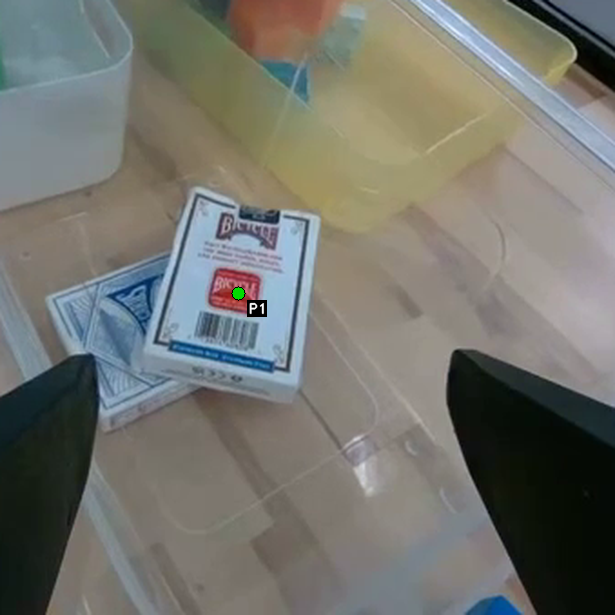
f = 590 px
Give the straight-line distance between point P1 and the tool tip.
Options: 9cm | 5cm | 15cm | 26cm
15cm

